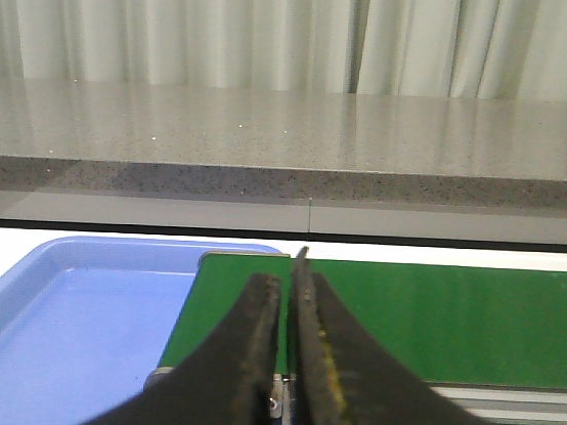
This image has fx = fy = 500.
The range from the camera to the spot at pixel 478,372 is 12.4 in.
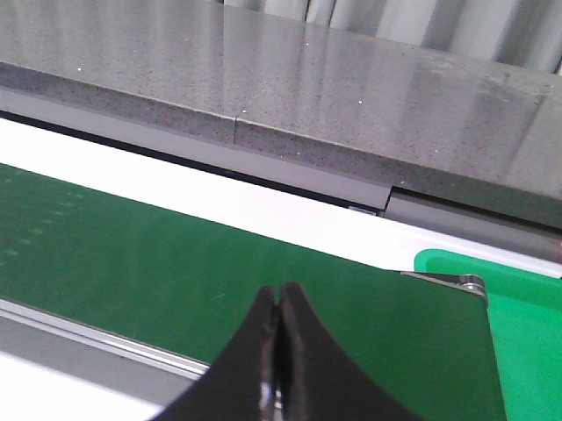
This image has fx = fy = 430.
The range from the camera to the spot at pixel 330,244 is 20.9 in.
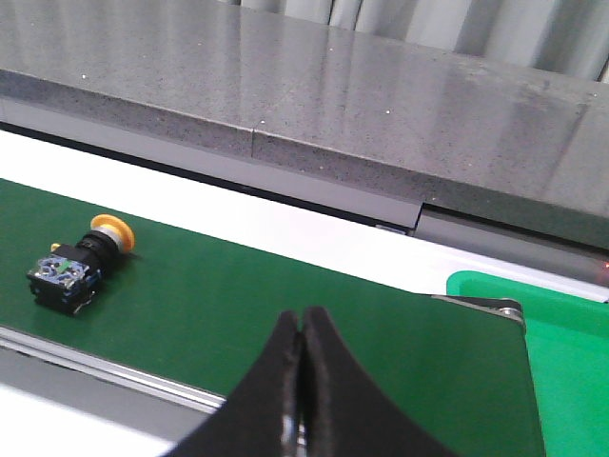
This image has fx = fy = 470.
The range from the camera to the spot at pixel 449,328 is 14.7 in.
